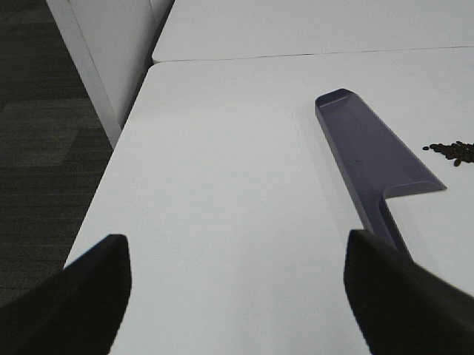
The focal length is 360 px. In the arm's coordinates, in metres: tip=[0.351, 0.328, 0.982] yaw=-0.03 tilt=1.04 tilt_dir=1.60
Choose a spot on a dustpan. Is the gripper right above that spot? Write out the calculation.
Dustpan: at (374, 158)
Where the gripper would land: below the image
Gap right in the image ~ 0.171 m
Gap up in the image ~ 0.270 m
Image right, in the arm's axes = (cos(yaw), sin(yaw)) = (cos(-0.03), sin(-0.03)) = (1.000, -0.030)
Image up, in the arm's axes = (-sin(yaw), cos(yaw)) = (0.030, 1.000)
Move = gap right * image right + gap up * image up = 0.171 * (1.000, -0.030) + 0.270 * (0.030, 1.000) = (0.179, 0.265) m
Target = tip + move = (0.351, 0.328) + (0.179, 0.265) = (0.530, 0.593) m
Distance to move = sqrt(0.179**2 + 0.265**2) = 0.320 m
Lined up (within 0.02 m)? 0.320 >= 0.02, so no
